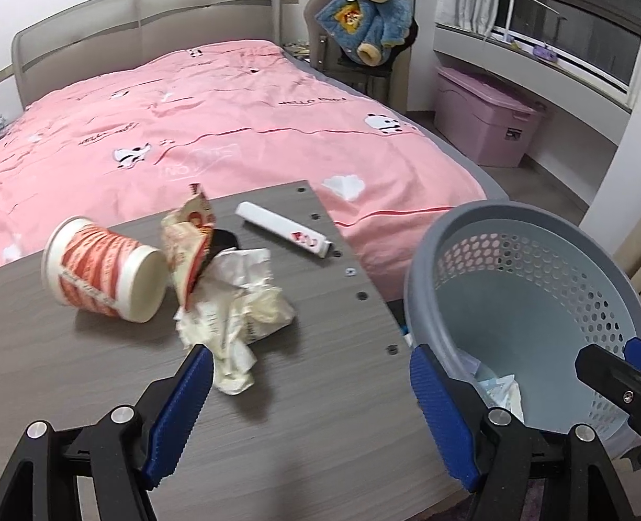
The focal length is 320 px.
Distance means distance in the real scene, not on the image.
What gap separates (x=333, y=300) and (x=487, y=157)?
187.9 cm

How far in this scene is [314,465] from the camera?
0.151 meters

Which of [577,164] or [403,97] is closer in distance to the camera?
[577,164]

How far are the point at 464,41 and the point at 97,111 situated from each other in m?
2.011

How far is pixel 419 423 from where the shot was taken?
0.170 m

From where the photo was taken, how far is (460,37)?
1538mm

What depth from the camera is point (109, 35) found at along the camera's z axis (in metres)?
1.312

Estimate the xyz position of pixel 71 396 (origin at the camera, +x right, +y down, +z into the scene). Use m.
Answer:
(-0.174, 0.093, 0.160)

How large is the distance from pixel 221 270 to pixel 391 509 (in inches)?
6.85

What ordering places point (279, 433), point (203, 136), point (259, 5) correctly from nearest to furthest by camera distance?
1. point (279, 433)
2. point (203, 136)
3. point (259, 5)

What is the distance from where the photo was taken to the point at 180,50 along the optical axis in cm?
160.2

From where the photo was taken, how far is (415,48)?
5.796 feet

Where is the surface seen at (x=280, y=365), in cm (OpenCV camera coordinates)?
(-2.5, 6.6, 19.4)

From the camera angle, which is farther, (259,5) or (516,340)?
(259,5)

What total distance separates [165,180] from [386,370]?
43.9 cm

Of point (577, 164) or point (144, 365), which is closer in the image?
point (144, 365)

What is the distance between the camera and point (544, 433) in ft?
0.215

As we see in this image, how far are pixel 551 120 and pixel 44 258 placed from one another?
2.329 m

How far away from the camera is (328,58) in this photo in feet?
4.717

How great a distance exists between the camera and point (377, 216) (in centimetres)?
44.9

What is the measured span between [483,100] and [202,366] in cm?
190.1

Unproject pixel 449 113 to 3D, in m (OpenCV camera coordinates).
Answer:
(0.834, -0.958, 1.815)

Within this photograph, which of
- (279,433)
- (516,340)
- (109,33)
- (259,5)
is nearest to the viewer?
(279,433)
